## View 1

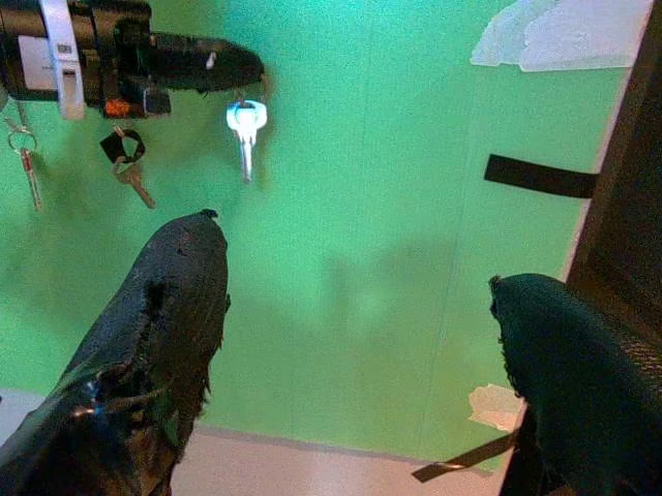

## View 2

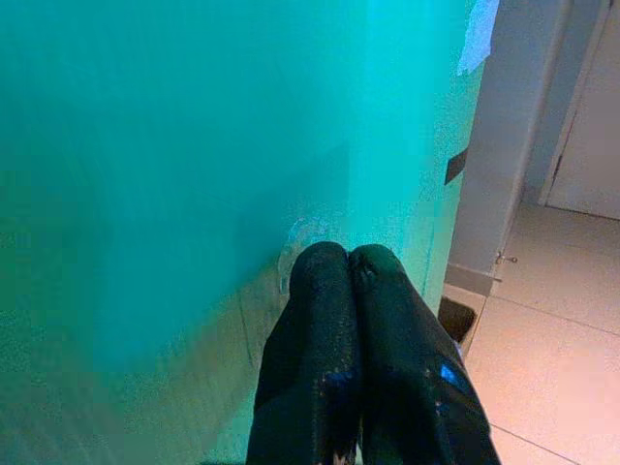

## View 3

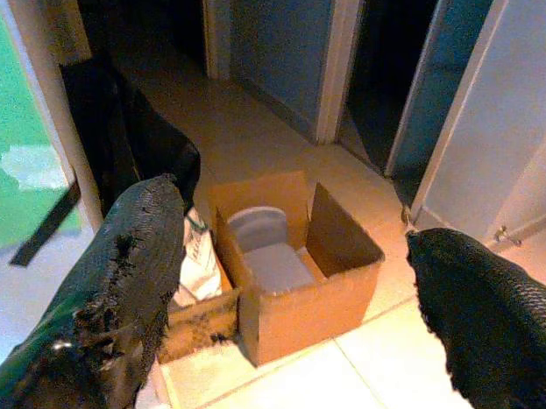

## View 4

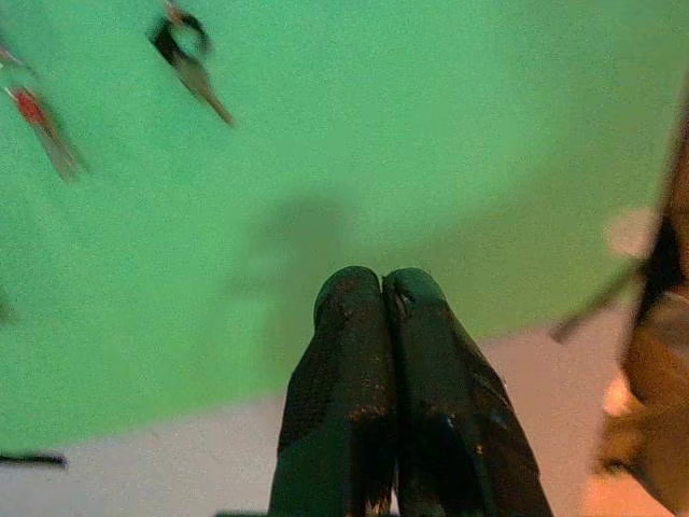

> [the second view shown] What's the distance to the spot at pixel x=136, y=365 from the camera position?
8.0 cm
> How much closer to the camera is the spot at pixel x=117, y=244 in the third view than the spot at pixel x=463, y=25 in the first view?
18.2 cm
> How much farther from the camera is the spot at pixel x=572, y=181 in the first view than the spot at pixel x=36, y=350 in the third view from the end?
20.4 cm
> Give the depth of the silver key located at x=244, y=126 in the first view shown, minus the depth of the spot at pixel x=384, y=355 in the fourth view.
20.9 cm
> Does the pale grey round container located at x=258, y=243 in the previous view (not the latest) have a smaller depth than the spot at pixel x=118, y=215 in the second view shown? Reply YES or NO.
NO
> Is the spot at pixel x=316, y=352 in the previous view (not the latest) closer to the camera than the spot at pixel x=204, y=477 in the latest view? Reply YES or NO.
NO
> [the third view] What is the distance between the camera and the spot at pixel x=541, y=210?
107.1 cm
